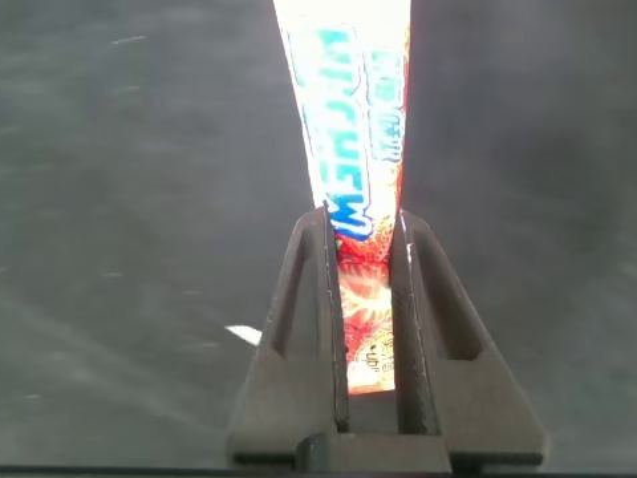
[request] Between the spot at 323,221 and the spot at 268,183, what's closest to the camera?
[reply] The spot at 323,221.
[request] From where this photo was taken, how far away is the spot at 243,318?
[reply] 8.0 in.
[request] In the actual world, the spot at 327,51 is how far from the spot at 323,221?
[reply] 1.7 in.
